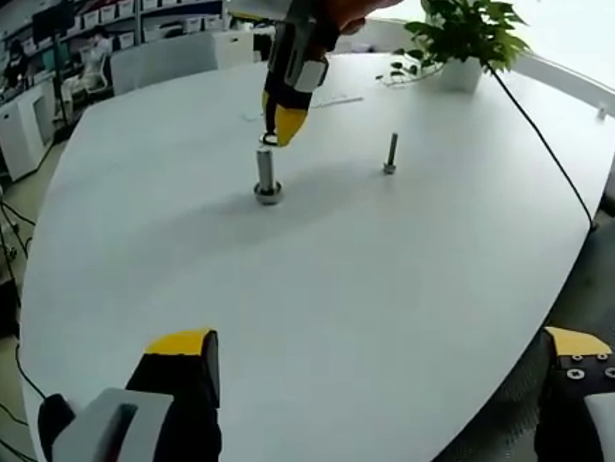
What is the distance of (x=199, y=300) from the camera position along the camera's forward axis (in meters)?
0.25

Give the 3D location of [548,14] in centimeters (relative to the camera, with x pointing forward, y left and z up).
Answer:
(133.2, -185.3, 176.7)

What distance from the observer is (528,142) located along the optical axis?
51.1 centimetres

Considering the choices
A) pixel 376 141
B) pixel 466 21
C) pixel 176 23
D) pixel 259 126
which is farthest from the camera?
pixel 176 23

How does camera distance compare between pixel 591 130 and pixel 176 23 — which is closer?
pixel 591 130

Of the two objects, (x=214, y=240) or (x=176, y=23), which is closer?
(x=214, y=240)

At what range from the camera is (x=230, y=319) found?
0.783ft

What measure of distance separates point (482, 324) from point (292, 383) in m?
0.17

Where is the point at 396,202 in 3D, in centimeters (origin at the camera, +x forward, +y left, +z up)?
(35.0, -10.7, 3.5)

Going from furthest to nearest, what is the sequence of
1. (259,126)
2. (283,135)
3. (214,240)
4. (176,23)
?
(176,23), (259,126), (214,240), (283,135)

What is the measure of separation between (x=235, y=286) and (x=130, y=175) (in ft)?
1.00

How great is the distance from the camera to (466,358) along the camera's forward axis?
197mm

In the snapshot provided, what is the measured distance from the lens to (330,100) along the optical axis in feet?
2.11

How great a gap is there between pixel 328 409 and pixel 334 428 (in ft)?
0.05

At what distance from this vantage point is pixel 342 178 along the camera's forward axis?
39.2cm

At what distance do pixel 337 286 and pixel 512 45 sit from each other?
95.1 centimetres

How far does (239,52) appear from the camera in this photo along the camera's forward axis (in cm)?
235.2

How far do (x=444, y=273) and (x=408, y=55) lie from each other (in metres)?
0.82

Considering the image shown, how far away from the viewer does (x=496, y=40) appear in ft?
2.12

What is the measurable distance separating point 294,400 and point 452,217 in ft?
0.88

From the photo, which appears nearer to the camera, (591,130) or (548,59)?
(591,130)

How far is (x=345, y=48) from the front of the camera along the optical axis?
10.279 ft

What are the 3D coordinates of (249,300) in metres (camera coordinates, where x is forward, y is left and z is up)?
(0.252, 0.051, -0.060)
